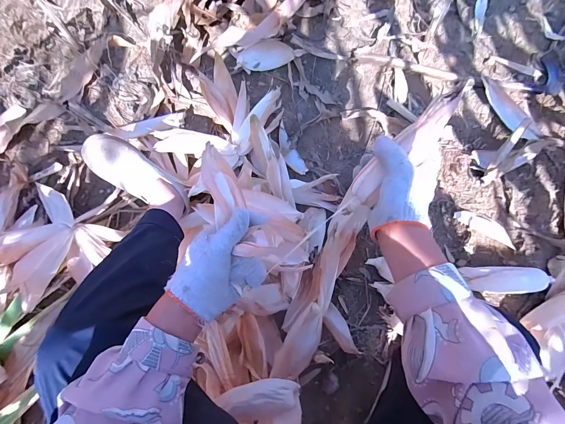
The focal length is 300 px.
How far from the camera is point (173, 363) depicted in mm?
326

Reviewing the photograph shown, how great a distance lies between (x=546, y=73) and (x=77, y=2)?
151.4 cm

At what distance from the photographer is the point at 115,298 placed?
0.41m

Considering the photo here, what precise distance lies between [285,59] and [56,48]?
723 millimetres

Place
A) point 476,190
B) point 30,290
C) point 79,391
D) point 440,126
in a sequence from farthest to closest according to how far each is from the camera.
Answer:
point 476,190 → point 30,290 → point 440,126 → point 79,391

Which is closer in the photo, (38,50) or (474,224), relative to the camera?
(474,224)

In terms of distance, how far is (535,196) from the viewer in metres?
0.78

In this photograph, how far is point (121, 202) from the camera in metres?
0.81

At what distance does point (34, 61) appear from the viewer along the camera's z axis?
0.91 metres

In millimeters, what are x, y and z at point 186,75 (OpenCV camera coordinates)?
(-302, -431, 957)

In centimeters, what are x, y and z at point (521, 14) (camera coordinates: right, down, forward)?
(79.1, -65.1, 100.0)

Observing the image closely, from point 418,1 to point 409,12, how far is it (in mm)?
71

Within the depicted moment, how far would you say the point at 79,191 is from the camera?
82.1 cm

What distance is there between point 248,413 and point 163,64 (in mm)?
910

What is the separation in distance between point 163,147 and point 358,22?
73.4 cm

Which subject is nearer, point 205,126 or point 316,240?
point 316,240

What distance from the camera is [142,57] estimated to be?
97.9 centimetres

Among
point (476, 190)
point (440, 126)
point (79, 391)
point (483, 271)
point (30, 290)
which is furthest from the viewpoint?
point (476, 190)

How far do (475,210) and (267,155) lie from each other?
0.55 meters

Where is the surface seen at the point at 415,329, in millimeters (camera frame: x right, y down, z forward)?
(136, 121, 311)

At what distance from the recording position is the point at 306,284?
26.99 inches

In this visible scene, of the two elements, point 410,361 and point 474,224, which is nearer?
point 410,361

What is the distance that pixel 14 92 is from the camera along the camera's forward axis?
0.88 m
